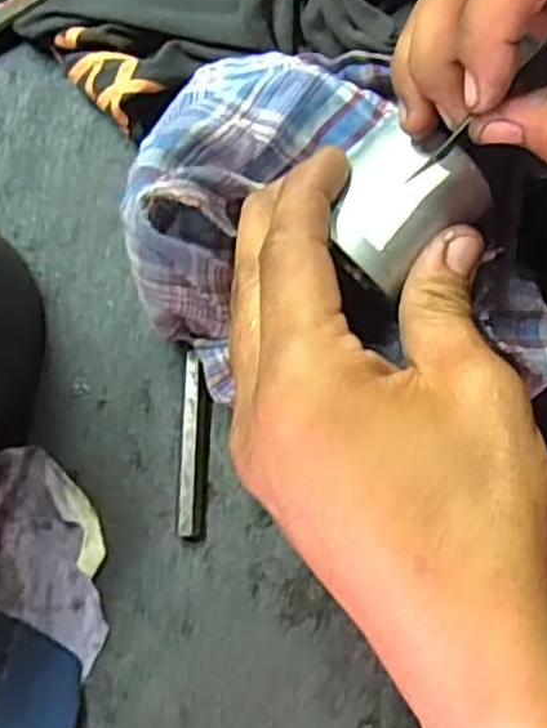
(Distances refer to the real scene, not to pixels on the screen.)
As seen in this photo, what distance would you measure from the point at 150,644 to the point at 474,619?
0.129m

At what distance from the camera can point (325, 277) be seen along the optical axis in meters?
0.217

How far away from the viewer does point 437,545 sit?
7.68 inches

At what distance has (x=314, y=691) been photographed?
0.278 m

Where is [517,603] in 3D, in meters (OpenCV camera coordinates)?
(0.061, 0.055, 0.193)

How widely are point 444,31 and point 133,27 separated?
158mm

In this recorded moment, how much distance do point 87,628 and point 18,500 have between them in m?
0.049

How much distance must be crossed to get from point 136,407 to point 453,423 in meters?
0.137

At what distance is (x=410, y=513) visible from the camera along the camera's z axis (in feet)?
0.641

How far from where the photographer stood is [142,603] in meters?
0.289

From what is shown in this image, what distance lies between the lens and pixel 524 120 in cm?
20.1

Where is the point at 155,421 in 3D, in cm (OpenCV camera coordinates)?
(-4.0, 1.6, 29.9)

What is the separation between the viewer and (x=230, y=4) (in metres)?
0.309

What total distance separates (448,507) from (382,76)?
173mm

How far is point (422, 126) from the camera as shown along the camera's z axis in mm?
228

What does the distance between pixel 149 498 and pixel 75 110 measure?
161mm

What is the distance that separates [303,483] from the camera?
0.674ft

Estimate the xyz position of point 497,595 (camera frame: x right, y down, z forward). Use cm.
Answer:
(5.6, 5.3, 19.4)
